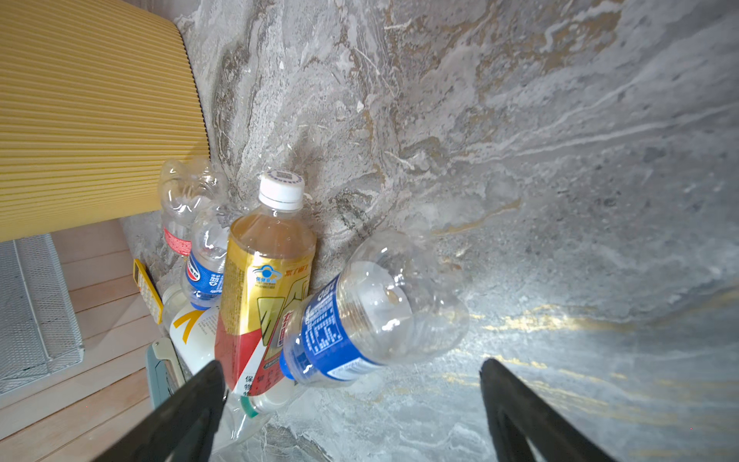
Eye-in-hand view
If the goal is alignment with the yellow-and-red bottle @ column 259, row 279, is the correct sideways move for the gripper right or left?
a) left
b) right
a) left
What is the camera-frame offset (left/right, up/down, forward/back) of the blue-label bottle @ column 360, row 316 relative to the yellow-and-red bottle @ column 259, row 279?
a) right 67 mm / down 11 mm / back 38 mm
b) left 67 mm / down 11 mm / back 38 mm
a) right 67 mm / down 11 mm / back 38 mm
